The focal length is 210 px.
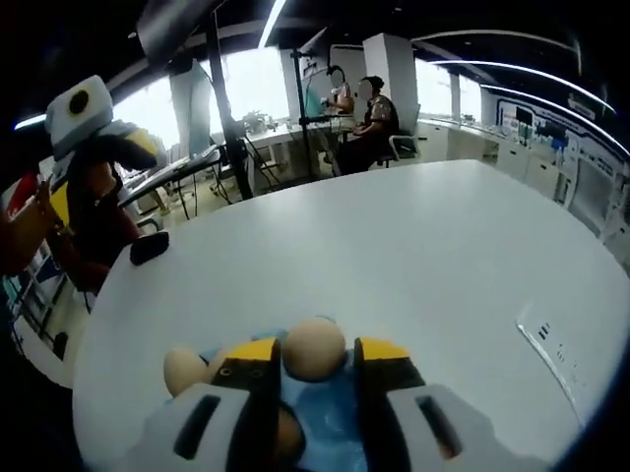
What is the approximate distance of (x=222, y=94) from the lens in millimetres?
426

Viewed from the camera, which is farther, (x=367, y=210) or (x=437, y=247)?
(x=367, y=210)

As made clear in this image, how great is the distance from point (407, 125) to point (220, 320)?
6.541ft

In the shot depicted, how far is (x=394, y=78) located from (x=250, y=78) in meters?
2.632

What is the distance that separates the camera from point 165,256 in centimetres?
28.8

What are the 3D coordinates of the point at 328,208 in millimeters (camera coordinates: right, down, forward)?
(17, -55, 341)

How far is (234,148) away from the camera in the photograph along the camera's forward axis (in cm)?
52.7

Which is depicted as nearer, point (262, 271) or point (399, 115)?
point (262, 271)

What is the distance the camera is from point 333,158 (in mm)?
1950

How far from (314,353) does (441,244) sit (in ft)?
0.712

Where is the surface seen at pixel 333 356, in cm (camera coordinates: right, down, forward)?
(0.9, 6.6, 10.6)

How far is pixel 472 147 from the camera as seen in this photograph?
222.9 cm

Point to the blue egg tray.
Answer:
(325,433)

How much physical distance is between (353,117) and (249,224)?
1.932 metres

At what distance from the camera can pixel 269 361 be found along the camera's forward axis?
74 millimetres

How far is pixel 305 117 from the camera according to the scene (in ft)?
4.394

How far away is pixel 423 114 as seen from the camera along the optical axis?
378.6 centimetres

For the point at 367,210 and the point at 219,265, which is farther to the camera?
the point at 367,210
